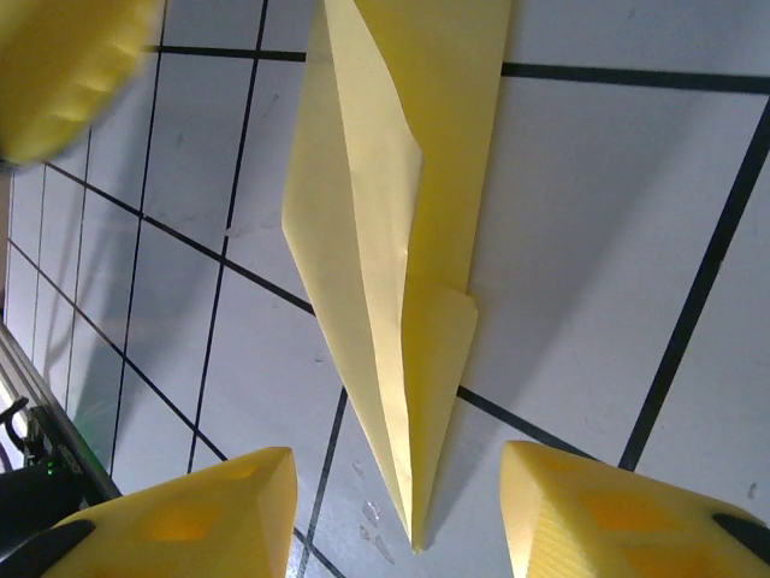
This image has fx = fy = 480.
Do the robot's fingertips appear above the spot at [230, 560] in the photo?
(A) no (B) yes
B
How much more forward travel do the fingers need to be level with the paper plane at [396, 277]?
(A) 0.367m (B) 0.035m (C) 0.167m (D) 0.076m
D
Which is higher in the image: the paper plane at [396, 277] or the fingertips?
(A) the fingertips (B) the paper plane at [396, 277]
B
